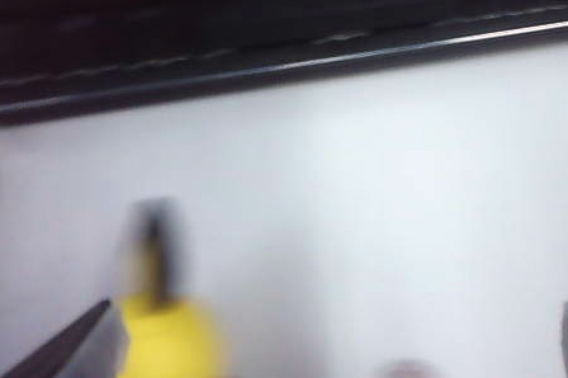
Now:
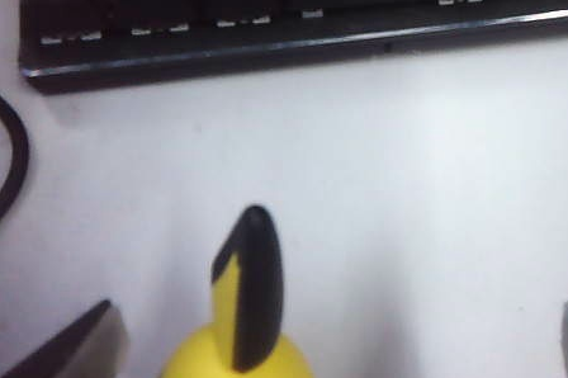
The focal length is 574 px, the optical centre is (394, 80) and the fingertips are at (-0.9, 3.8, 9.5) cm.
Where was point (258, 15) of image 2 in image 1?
[165, 57]
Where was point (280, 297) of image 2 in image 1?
[185, 261]
